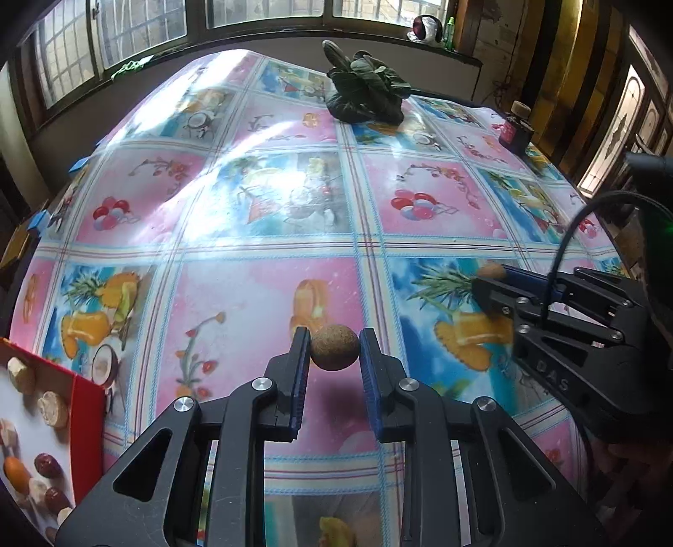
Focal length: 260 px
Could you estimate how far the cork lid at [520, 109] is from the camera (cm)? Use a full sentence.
The distance from the camera to the cork lid at [520, 109] is 27.8 cm.
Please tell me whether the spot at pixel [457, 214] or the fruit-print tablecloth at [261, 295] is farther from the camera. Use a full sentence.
Comparing the fruit-print tablecloth at [261, 295] and the spot at pixel [457, 214], the more distant object is the spot at pixel [457, 214].
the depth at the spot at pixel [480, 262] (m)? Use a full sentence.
Seen from the camera, the spot at pixel [480, 262] lies at a depth of 0.184 m.
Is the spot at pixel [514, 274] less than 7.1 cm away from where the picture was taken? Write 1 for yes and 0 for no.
0
